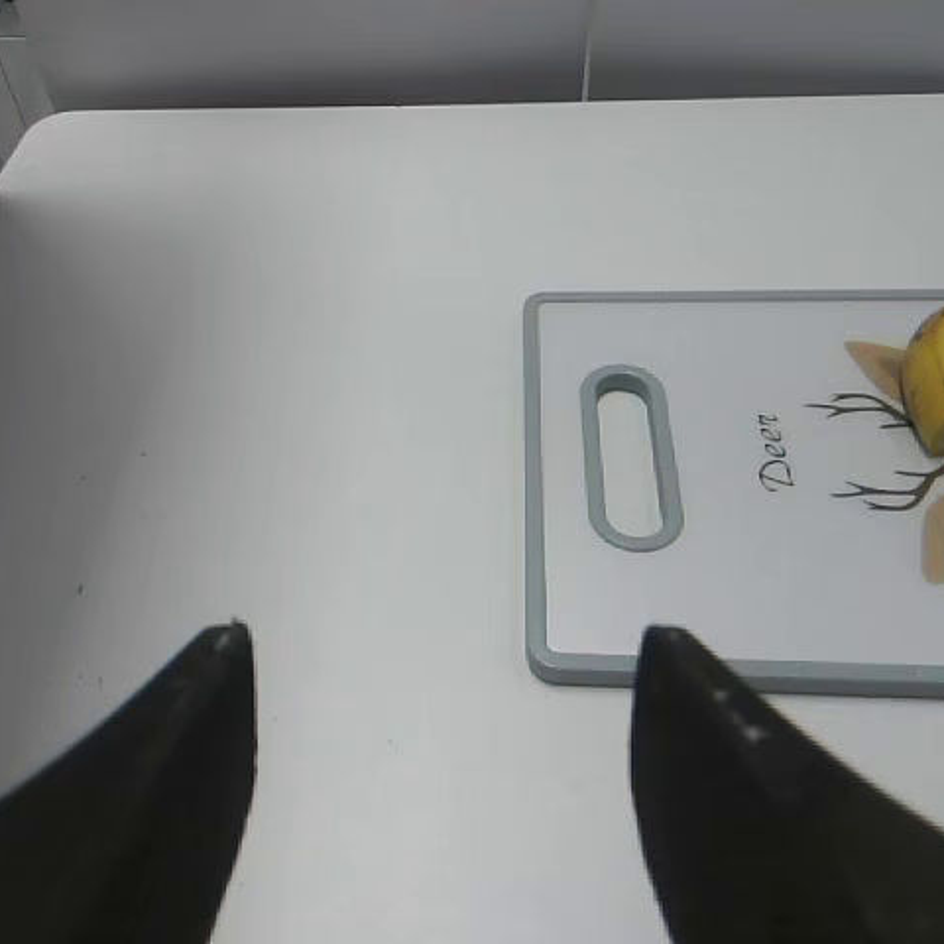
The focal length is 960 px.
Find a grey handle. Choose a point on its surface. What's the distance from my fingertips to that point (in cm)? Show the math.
Where the fingertips would meet: at (440, 701), depth ≈ 12.0 cm
Grey handle: at (622, 378), depth ≈ 48.0 cm
Ahead = object depth - fingertip depth = 48.0 - 12.0 = 36.0 cm
Right of the fingertips ≈ 9.7 cm
Down from the fingertips ≈ -6.3 cm
Distance = √(ahead² + right² + down²) = √(36.0² + 9.7² + (-6.3)²) = 37.8 cm
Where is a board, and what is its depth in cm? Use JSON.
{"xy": [844, 561], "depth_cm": 40.2}
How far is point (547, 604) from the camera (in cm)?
39.8
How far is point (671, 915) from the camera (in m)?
0.105
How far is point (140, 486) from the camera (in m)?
0.461
